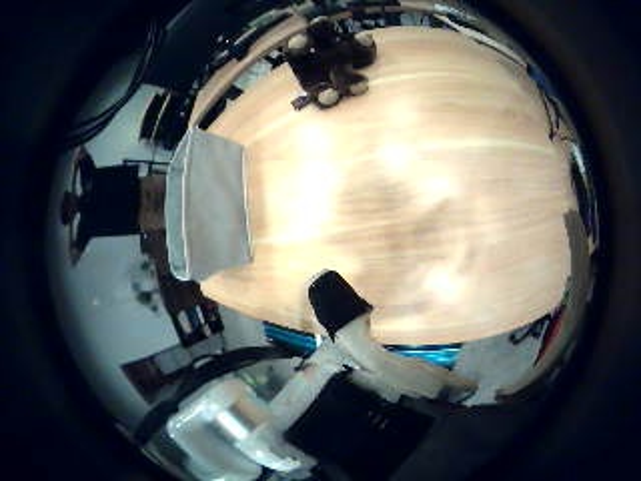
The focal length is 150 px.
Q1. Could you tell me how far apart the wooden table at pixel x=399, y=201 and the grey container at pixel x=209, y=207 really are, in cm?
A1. Best guess: 35.1 centimeters.

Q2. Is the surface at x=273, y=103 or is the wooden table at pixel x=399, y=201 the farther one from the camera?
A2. The surface at x=273, y=103 is further away.

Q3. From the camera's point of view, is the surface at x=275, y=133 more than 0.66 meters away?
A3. No.

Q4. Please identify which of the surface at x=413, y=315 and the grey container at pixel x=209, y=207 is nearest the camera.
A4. It's the surface at x=413, y=315.

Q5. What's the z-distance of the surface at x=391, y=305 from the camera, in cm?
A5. Somewhere near 21.6 centimeters.

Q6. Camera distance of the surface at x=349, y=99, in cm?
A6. Around 22.0 centimeters.

